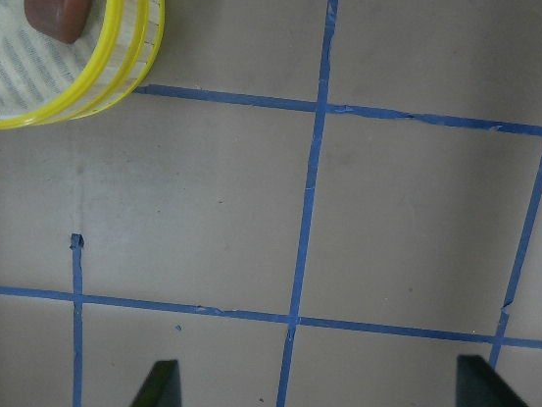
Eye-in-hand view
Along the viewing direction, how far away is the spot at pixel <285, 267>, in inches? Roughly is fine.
20 in.
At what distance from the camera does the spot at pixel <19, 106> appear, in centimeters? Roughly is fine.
37 cm.
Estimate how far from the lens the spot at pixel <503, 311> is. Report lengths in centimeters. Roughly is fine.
51 cm.
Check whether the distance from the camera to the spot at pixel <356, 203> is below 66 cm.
Yep.
